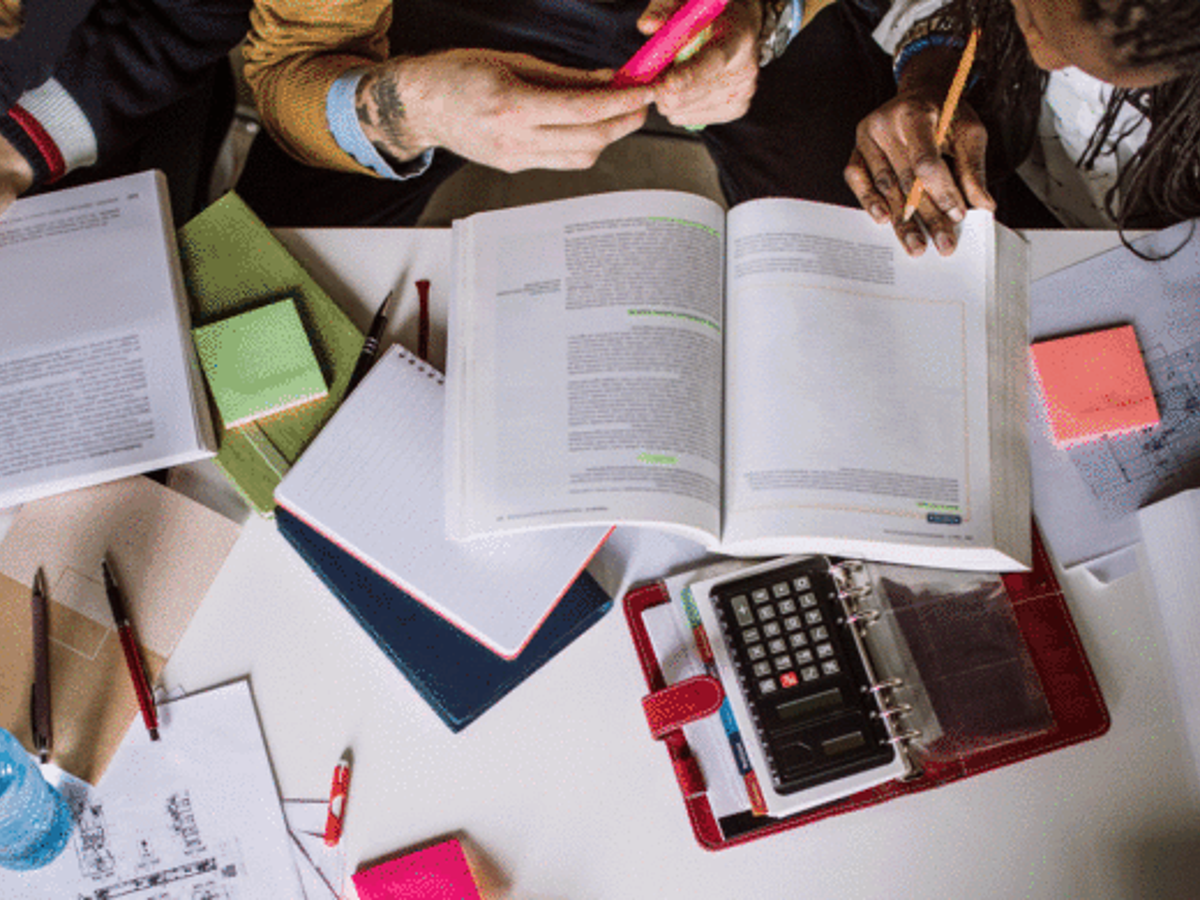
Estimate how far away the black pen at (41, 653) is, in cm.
100.7
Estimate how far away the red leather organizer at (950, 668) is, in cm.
102.6
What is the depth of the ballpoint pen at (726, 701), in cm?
100.7
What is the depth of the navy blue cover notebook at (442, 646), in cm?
103.0
